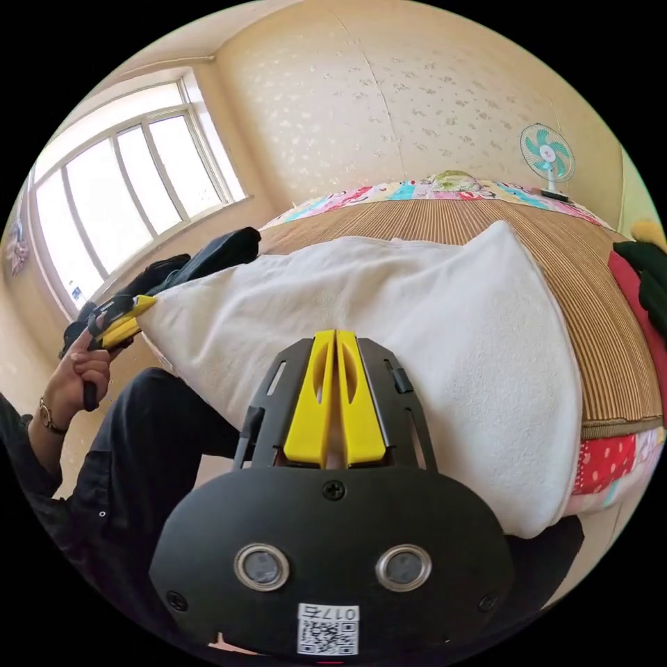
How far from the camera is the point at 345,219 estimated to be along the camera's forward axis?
2.038 ft

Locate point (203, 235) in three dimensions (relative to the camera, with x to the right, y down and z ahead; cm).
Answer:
(-110.1, -87.5, 129.7)

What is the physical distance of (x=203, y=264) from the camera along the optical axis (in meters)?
0.470

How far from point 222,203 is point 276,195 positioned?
57.6 centimetres

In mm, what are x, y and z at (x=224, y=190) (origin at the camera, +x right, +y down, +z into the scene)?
(-1115, -1523, 1454)

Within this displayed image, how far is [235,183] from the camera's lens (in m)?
1.432

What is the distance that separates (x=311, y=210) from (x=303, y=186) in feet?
2.743

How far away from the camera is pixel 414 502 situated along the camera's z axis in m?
0.040

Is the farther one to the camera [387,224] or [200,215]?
[200,215]

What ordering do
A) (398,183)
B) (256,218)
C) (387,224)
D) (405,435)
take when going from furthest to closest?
(256,218) → (398,183) → (387,224) → (405,435)

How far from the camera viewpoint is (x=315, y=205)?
1259mm

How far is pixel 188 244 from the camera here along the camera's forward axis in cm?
121.8

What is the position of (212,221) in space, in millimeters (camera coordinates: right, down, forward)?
(-1064, -1036, 1333)

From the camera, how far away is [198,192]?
1.296 metres

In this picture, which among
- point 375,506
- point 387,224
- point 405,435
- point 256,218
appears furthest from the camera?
point 256,218

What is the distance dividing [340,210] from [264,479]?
96.3cm

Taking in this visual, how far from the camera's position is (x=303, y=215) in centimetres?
100.9

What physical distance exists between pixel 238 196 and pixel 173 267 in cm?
154.1

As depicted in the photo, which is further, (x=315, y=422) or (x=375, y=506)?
(x=315, y=422)

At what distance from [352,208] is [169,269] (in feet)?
2.676

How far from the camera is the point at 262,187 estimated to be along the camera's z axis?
1623 mm

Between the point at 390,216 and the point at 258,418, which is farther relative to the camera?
the point at 390,216

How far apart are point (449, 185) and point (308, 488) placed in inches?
54.36
